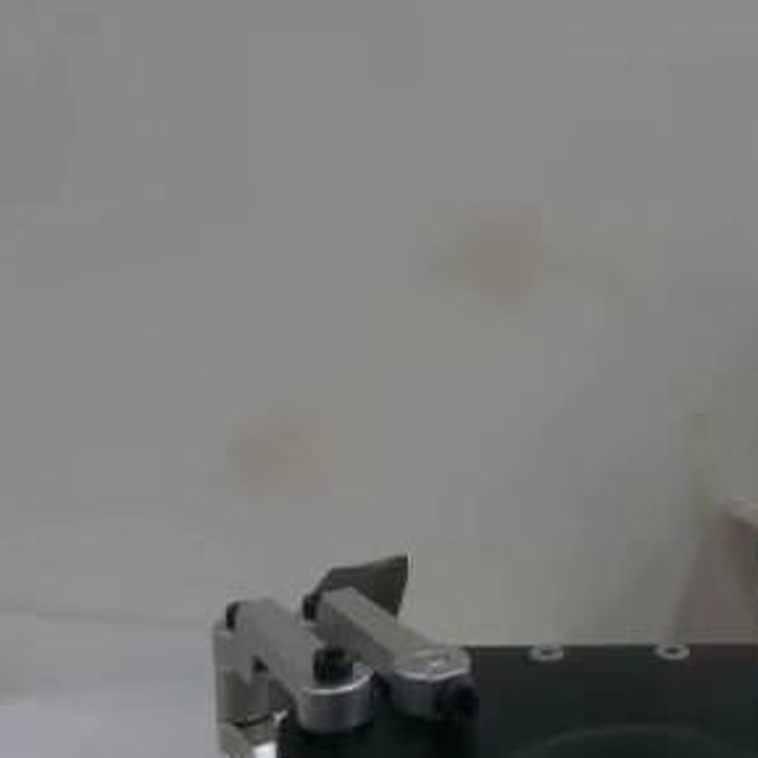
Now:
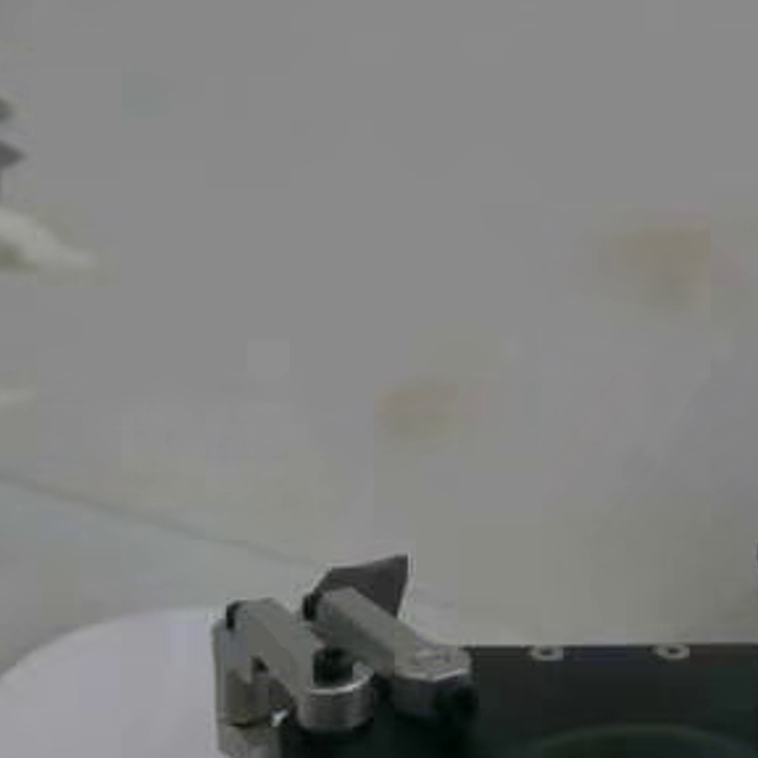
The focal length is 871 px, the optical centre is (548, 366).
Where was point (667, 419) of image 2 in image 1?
[526, 413]
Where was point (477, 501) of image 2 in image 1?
[347, 527]
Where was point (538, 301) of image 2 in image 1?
[372, 319]
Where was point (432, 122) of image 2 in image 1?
[231, 160]
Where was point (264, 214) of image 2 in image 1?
[73, 282]
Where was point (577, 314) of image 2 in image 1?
[415, 325]
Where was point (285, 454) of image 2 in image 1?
[140, 516]
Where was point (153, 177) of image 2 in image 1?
out of view
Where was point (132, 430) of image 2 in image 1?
out of view
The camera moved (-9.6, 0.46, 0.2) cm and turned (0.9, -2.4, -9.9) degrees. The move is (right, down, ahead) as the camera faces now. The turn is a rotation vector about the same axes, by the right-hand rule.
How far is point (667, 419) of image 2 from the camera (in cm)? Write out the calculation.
In image 1: (526, 413)
Lens distortion: small
With the camera's turn undone = (526, 413) rotated by (-0.9, 2.4, 9.9) degrees = (553, 425)
Shift in x = 553 - 667 = -114 px
Pixels from centre = 553 - 548 = 5 px
Depth = (focal length × move right - pixels from centre × move ahead) / shift = (871 × (-9.6) - 5 × 0.2) / (-114) = (-8361.6 - 1) / (-114) = -8362.6 / (-114) = 73.4 cm
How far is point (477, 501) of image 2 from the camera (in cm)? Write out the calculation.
In image 1: (347, 527)
Lens distortion: small
With the camera's turn undone = (347, 527) rotated by (-0.9, 2.4, 9.9) degrees = (359, 506)
Shift in x = 359 - 477 = -118 px
Pixels from centre = 359 - 548 = -189 px
Depth = (focal length × move right - pixels from centre × move ahead) / shift = (871 × (-9.6) - (-189) × 0.2) / (-118) = (-8361.6 - (-37.8)) / (-118) = -8323.8 / (-118) = 70.5 cm
